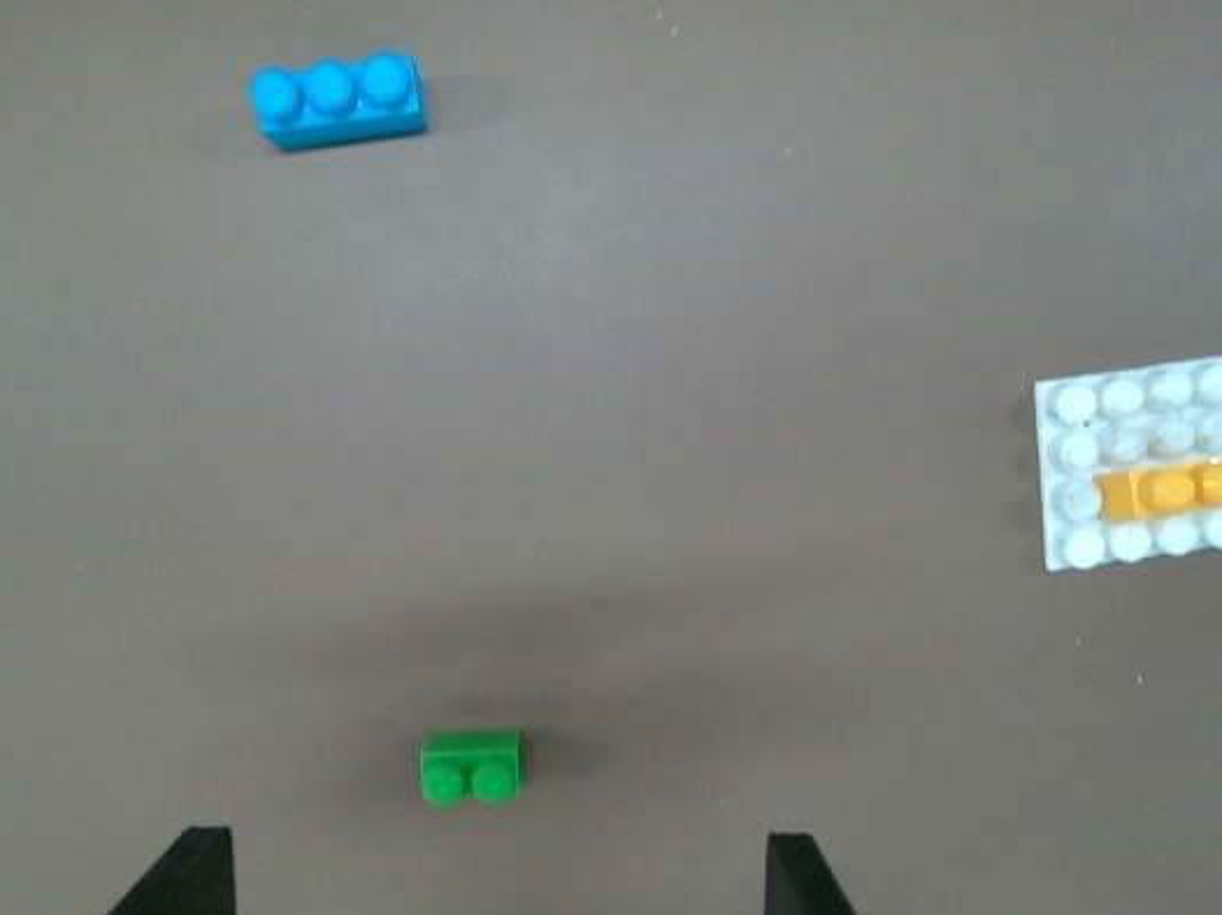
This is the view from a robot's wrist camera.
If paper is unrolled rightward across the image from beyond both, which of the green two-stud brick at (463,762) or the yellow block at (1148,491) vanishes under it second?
The yellow block.

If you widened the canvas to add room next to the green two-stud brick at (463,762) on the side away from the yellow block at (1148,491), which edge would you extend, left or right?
Left.

